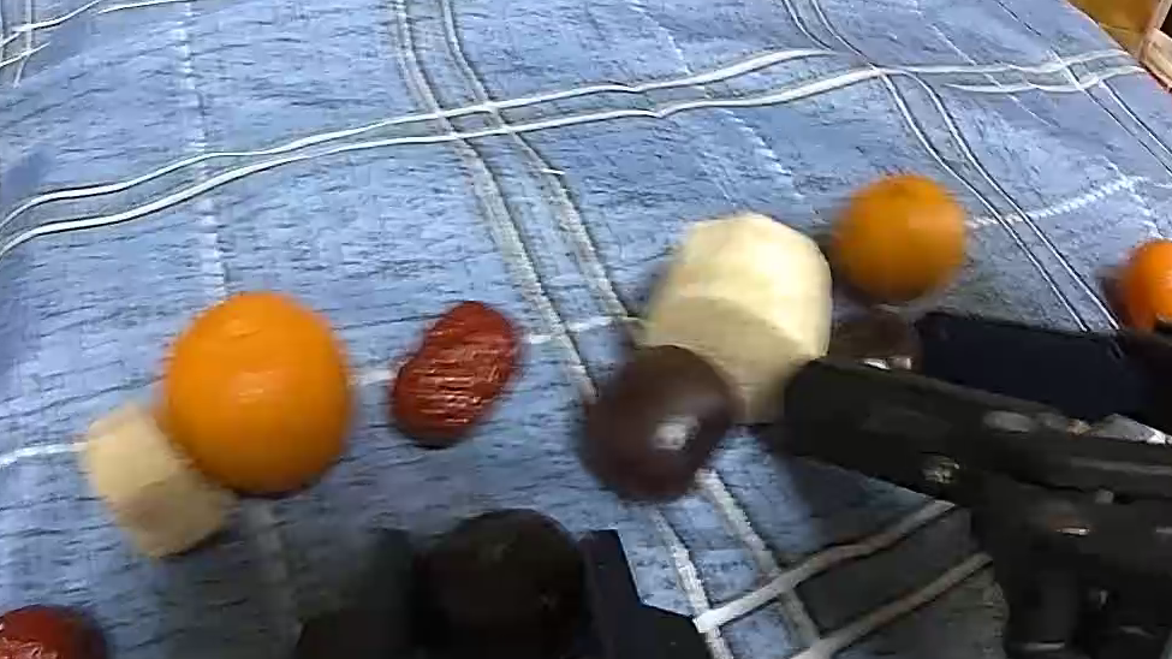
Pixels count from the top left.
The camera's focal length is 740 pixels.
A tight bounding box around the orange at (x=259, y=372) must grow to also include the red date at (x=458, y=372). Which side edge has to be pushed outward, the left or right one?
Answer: right
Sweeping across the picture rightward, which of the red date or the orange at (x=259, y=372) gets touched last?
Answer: the red date
